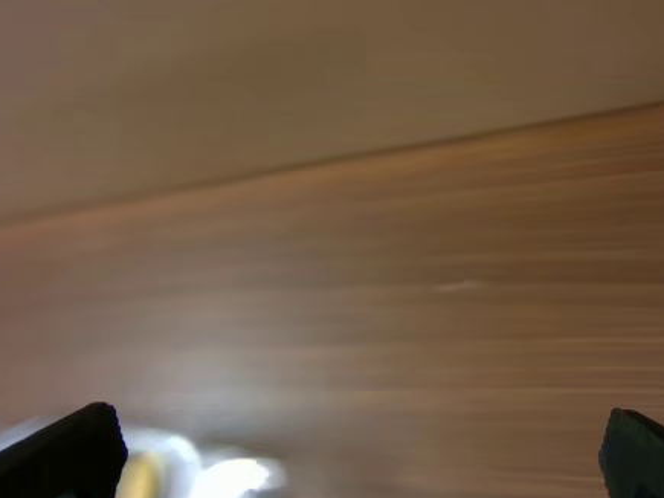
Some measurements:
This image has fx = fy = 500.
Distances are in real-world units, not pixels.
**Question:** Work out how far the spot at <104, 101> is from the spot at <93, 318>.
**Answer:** 18.1 cm

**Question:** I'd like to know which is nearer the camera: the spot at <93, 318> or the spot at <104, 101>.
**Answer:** the spot at <104, 101>

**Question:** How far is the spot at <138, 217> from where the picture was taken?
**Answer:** 43.9 cm

